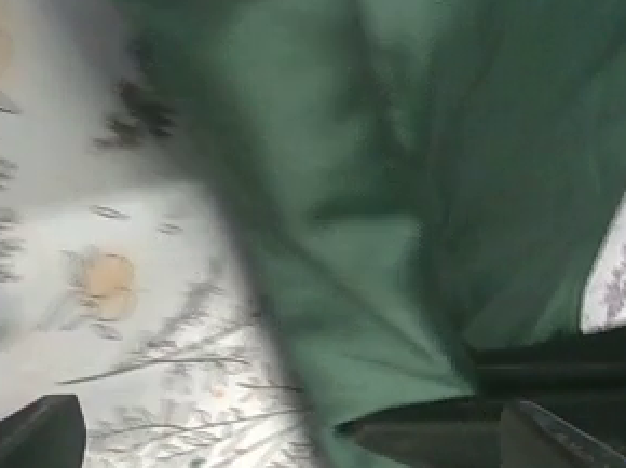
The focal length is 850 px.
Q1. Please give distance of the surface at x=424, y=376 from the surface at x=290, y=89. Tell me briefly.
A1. Straight-line distance, the surface at x=424, y=376 to the surface at x=290, y=89: 86 millimetres.

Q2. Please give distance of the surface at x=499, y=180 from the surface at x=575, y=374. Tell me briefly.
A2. Straight-line distance, the surface at x=499, y=180 to the surface at x=575, y=374: 60 millimetres.

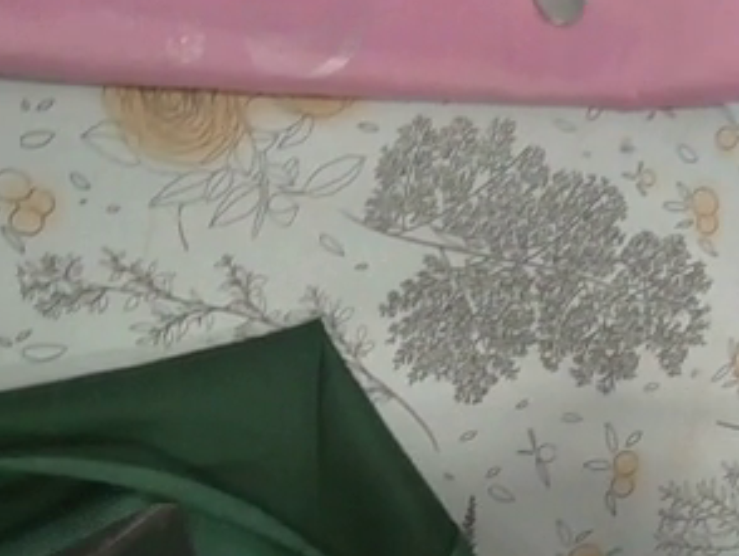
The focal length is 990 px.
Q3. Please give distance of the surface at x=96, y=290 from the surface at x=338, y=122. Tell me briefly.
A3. Straight-line distance, the surface at x=96, y=290 to the surface at x=338, y=122: 86 millimetres.

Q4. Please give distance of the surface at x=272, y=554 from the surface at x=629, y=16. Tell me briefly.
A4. Straight-line distance, the surface at x=272, y=554 to the surface at x=629, y=16: 205 millimetres.

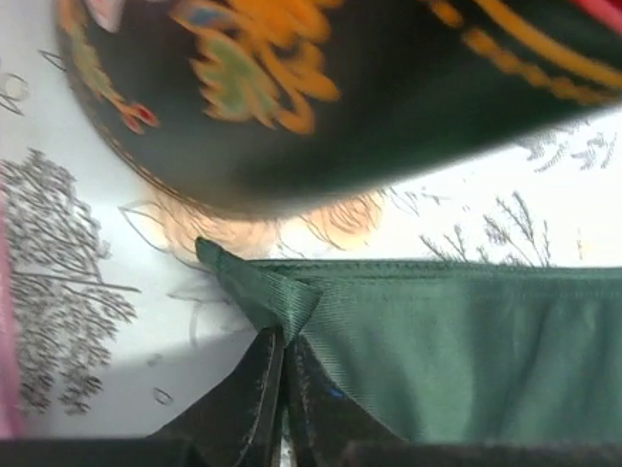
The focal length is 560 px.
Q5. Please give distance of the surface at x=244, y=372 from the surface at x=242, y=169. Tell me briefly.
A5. Straight-line distance, the surface at x=244, y=372 to the surface at x=242, y=169: 41 millimetres.

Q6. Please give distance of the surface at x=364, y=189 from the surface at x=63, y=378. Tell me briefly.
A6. Straight-line distance, the surface at x=364, y=189 to the surface at x=63, y=378: 83 millimetres.

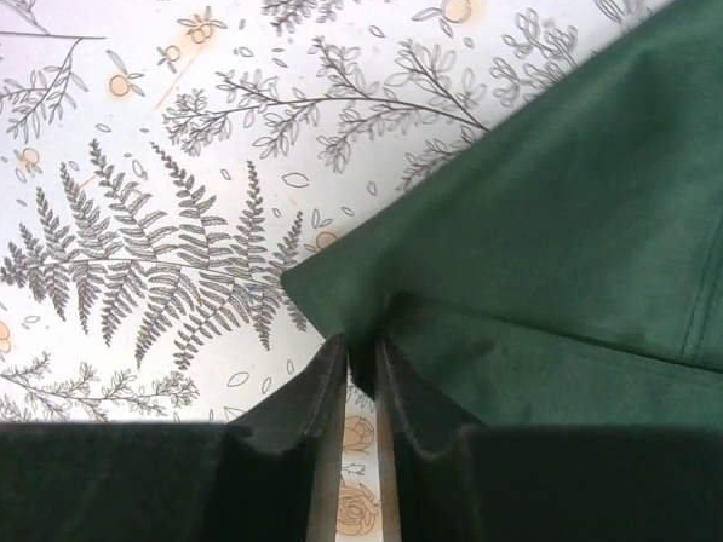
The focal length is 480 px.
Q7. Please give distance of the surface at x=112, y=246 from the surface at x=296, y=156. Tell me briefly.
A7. Straight-line distance, the surface at x=112, y=246 to the surface at x=296, y=156: 95 millimetres.

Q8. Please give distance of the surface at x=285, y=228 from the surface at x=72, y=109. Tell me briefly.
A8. Straight-line distance, the surface at x=285, y=228 to the surface at x=72, y=109: 105 millimetres.

